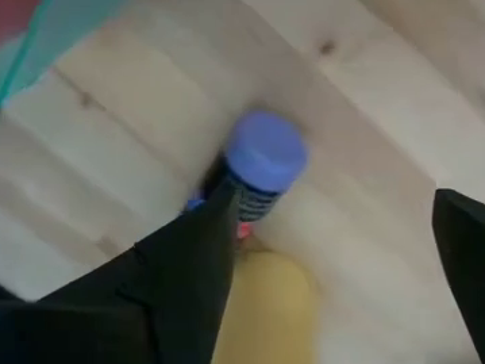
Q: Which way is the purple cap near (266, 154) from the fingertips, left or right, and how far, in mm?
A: Left by 26 mm.
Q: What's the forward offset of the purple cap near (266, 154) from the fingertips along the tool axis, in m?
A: ~0.069 m.
